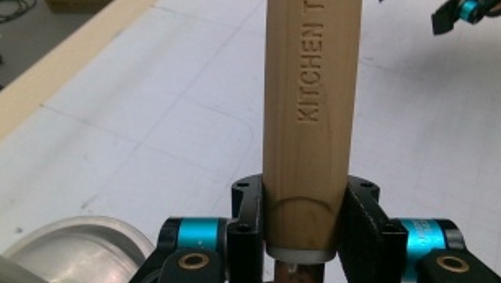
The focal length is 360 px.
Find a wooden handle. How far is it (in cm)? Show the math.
Position in the image: (312, 115)
Opposite edges: (265, 125), (352, 128)
Apparent size = sqrt((352 - 265)^2 + (128 - 125)^2) = 87 px
Real size: about 2.0 cm
Depth = focal length * real size / apparent size = 360 * 2.0 / 87 = 8.3 cm
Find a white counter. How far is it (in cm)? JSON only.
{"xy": [124, 97], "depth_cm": 37.7}
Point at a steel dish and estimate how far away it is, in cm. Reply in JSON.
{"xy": [61, 278], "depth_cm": 26.6}
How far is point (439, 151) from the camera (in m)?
0.33
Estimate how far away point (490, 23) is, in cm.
44.2
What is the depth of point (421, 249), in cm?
7.3
